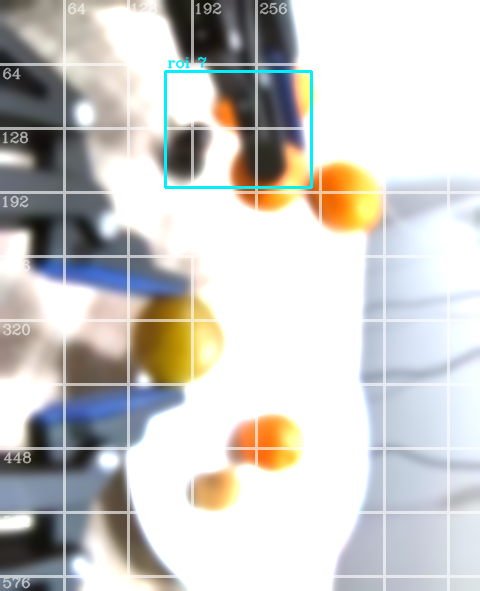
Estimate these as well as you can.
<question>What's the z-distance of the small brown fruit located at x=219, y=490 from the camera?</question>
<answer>0.155 m.</answer>
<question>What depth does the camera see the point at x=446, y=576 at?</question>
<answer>0.262 m.</answer>
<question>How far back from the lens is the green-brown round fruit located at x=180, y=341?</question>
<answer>0.111 m.</answer>
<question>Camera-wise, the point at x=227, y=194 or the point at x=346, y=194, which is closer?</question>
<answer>The point at x=227, y=194.</answer>
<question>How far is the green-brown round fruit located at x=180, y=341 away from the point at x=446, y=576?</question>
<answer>0.405 m.</answer>
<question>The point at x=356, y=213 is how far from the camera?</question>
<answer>0.309 m.</answer>
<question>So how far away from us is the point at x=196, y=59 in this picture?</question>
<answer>0.099 m.</answer>
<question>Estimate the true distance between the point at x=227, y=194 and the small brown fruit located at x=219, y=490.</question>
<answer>0.193 m.</answer>
